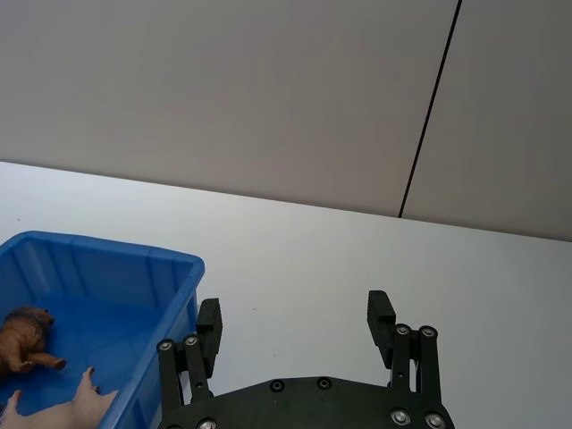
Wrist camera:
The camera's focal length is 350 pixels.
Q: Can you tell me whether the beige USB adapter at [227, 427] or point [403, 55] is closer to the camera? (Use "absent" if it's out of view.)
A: absent
Q: Depth-wise, point [413, 219] or point [433, 298]: which comes first?
A: point [433, 298]
Q: Along the viewing direction, how far away is the box at [108, 251] in inches? A rough figure will do. (Use "absent" if it's out of view.)
A: around 12 in
